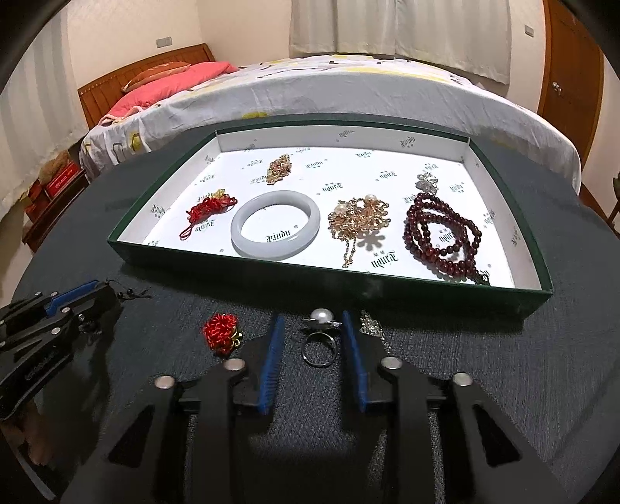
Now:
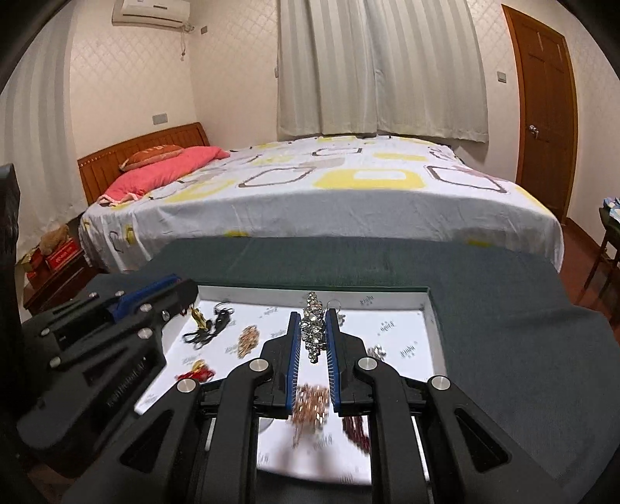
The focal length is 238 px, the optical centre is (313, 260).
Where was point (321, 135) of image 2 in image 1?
[336, 53]
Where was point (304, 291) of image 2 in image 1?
[341, 127]
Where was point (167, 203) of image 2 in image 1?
[178, 100]
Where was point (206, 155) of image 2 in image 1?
[214, 69]
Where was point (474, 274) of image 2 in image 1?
[503, 159]
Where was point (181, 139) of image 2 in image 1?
[187, 59]
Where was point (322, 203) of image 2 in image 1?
[348, 83]
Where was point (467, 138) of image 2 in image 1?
[488, 76]
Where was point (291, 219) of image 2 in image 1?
[314, 98]
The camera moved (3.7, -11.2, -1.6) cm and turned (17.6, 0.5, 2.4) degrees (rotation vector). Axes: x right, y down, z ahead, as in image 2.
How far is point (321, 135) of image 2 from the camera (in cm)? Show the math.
In image 1: (336, 53)
Lens distortion: too large to triangulate
Depth by eye: about 167.3 cm
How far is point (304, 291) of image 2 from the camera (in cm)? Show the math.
In image 1: (341, 127)
Lens distortion: too large to triangulate
Depth by eye: about 29.1 cm
